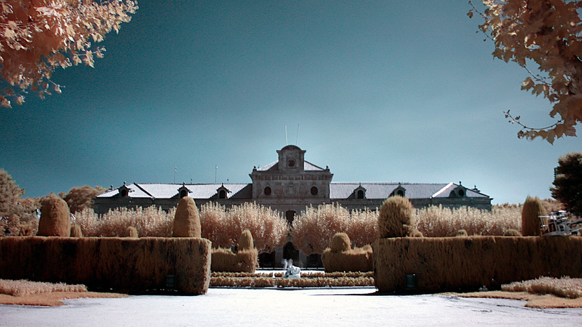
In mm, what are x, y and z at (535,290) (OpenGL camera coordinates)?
(8060, -4195, -13367)

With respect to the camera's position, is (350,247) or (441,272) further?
(350,247)

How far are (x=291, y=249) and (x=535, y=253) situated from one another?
34025 mm

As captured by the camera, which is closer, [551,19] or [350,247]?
[551,19]

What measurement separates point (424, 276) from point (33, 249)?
1508 centimetres

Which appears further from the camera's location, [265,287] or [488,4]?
[265,287]

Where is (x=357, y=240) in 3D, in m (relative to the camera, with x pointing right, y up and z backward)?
(6.33, -7.38, -38.69)

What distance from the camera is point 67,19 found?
209 inches

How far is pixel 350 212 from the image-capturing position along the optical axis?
50594 millimetres

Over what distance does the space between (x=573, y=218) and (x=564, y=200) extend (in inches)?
76.2

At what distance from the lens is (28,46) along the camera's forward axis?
5289 mm

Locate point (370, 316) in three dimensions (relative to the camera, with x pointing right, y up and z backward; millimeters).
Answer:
(1837, -3518, -9312)

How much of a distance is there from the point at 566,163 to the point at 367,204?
2181 centimetres

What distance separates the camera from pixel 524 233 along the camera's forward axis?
57.0 feet

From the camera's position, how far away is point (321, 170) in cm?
5062

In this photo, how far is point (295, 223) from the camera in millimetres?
44375

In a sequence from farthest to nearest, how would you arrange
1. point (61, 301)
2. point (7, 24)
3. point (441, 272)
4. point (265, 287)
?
point (265, 287) > point (441, 272) > point (61, 301) > point (7, 24)

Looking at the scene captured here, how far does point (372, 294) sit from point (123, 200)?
43.0 metres

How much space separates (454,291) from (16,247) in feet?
55.3

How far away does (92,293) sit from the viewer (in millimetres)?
13922

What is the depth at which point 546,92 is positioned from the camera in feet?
13.7

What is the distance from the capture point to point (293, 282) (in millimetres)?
20594

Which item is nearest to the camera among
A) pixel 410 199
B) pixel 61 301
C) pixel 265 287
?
pixel 61 301
